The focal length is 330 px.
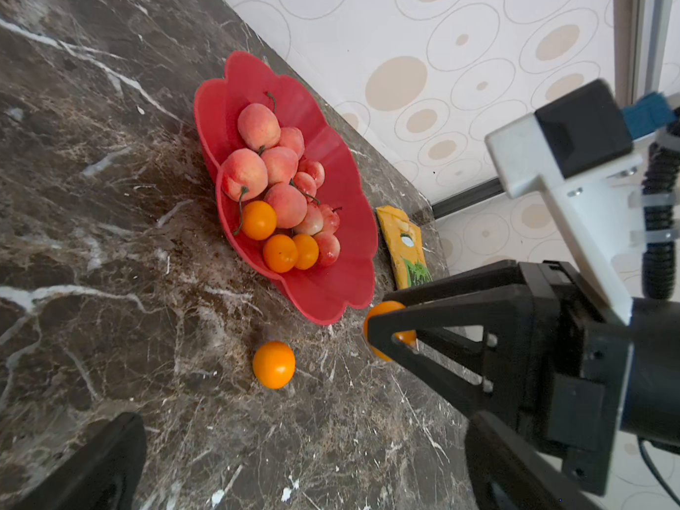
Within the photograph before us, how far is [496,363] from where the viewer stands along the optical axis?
6.21 inches

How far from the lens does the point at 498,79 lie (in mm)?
607

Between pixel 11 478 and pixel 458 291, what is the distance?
0.24 metres

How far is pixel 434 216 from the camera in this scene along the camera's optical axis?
0.95 m

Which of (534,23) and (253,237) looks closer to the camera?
(253,237)

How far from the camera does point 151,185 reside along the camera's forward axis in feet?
0.76

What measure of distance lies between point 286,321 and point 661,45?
0.69 m

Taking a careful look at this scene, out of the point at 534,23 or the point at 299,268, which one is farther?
the point at 534,23

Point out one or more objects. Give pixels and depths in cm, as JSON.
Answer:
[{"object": "orange fruit", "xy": [382, 308], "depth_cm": 20.3}]

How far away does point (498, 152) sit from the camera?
0.16 metres

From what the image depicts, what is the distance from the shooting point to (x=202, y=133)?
0.724 feet

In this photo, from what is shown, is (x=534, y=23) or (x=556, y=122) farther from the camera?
(x=534, y=23)

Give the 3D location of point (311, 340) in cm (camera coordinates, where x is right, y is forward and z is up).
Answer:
(-3.0, 33.4, -7.9)

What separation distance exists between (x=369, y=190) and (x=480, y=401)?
44.9cm

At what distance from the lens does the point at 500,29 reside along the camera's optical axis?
0.52m

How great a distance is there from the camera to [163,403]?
0.647ft

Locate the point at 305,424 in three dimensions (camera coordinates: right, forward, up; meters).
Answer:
(-0.032, 0.294, -0.138)

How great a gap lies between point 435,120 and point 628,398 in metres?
0.60
